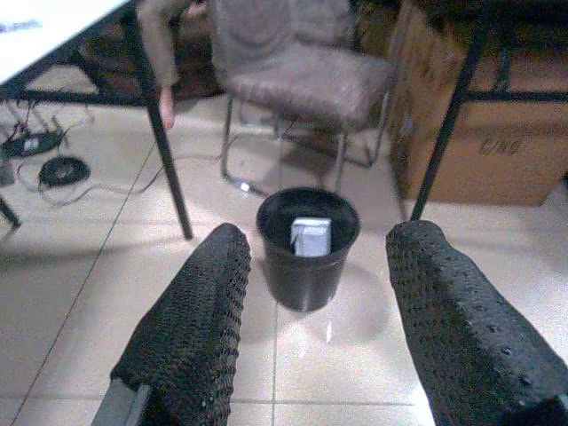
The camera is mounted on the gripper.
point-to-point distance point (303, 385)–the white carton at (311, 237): 0.37 m
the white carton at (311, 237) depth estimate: 1.00 m
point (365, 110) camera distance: 0.99 m
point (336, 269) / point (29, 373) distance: 0.78 m
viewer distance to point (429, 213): 1.26 m
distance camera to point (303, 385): 0.85 m
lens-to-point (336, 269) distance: 0.87 m
